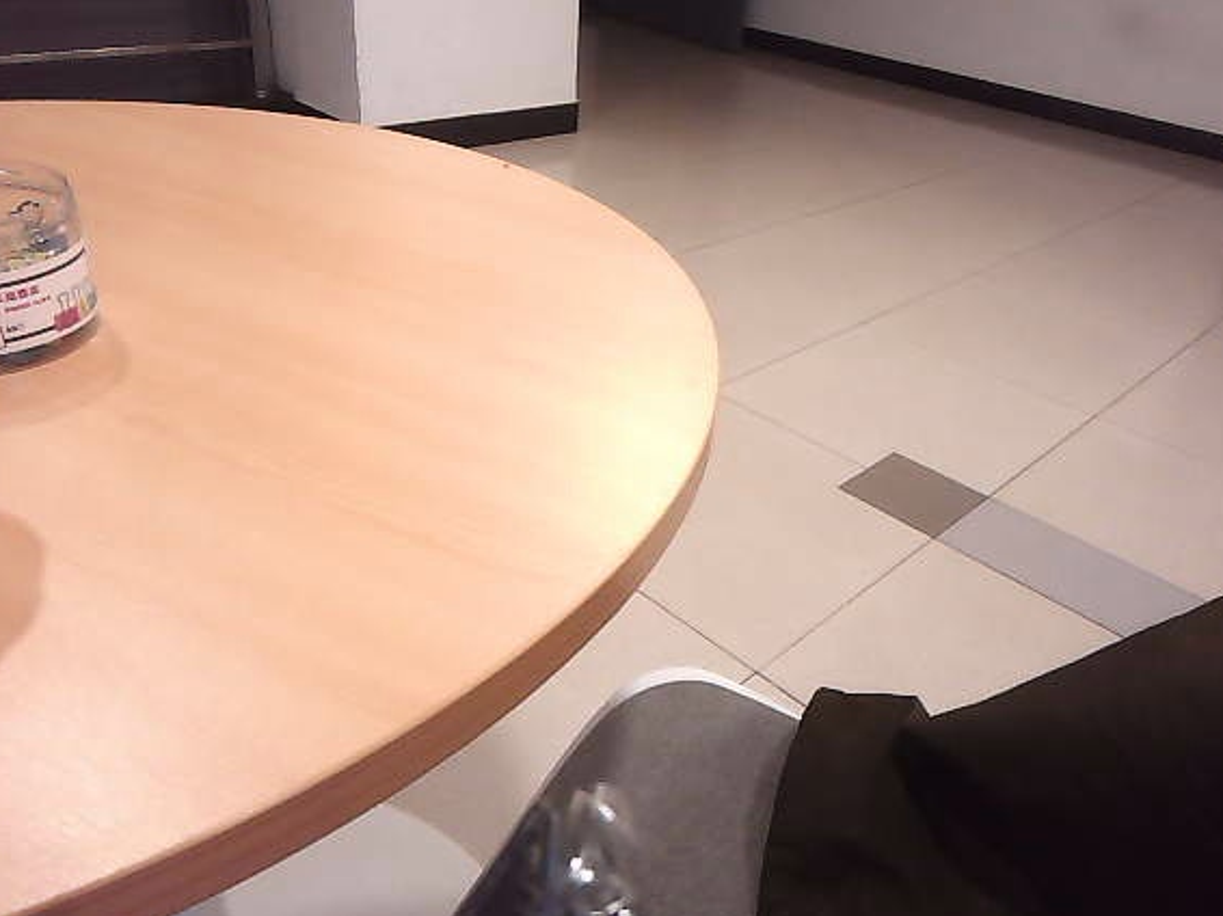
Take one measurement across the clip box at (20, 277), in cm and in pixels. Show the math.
True size ≈ 8.3 cm
Opposite edges: (20, 167), (20, 355)
Size in pixels = 355 - 167 = 188 px
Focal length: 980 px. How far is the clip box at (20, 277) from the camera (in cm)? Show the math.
Depth = focal length · true size / size in pixels = 980 · 8.3 / 188 = 43.3 cm
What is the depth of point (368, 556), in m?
0.348
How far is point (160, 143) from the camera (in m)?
0.740
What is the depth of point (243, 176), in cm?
69.2
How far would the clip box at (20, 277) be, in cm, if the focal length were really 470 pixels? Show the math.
Depth = focal length · true size / size in pixels = 470 · 8.3 / 188 = 20.8 cm
